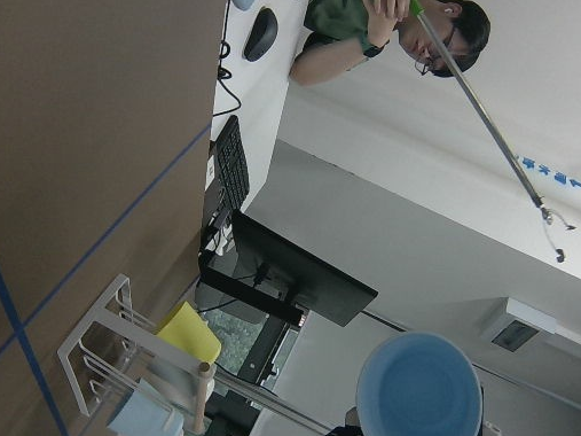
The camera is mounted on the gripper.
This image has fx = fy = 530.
A string stretched from the surface at (212, 95) to the surface at (479, 322) would measure 8 feet.
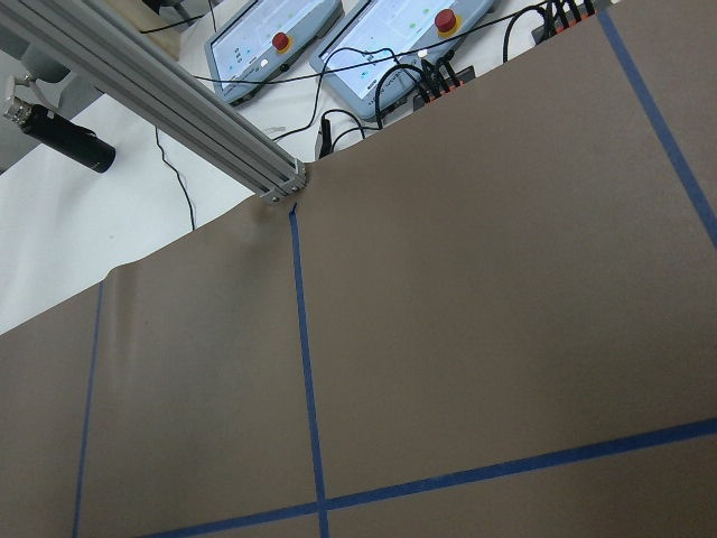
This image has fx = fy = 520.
A string stretched from the surface at (112, 75) to the surface at (412, 278) would measure 1 foot.
